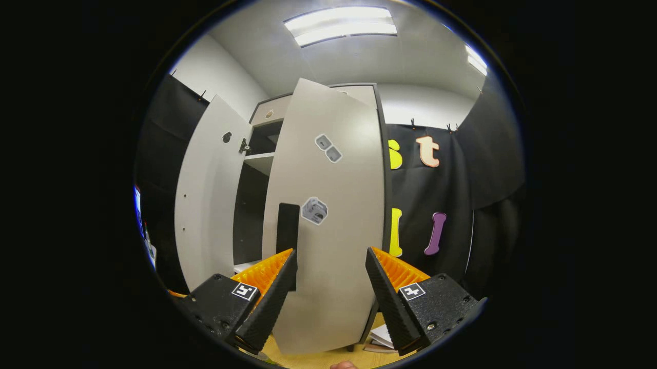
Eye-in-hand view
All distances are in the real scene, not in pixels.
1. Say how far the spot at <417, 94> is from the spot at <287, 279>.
Roughly 241.7 centimetres.
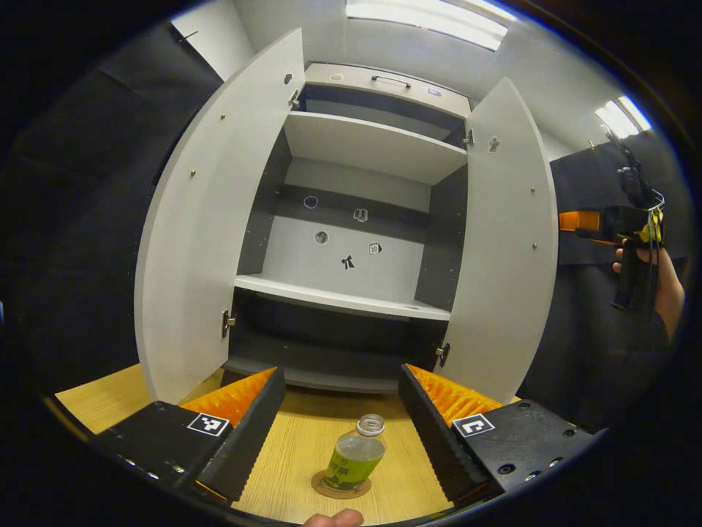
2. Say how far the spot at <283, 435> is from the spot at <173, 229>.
Roughly 45.0 centimetres.
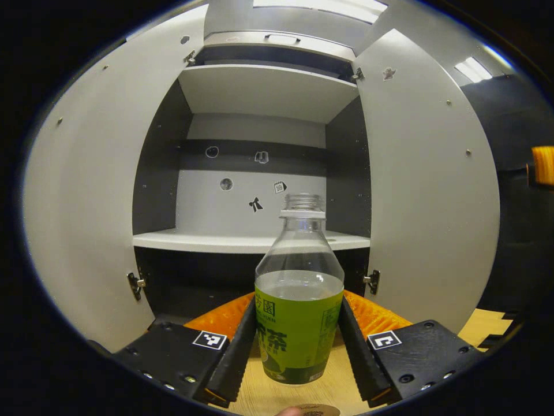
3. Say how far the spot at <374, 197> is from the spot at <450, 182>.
Roughly 17.2 centimetres.
